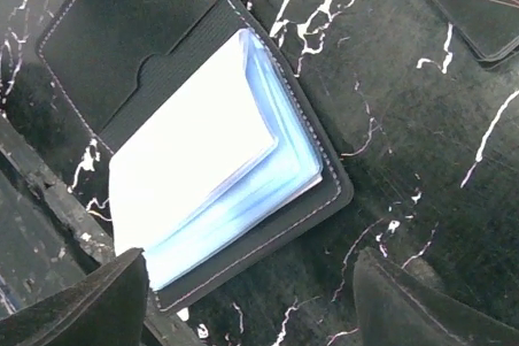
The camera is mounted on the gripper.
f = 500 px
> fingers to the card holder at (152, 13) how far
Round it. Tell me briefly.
It's 13 cm.
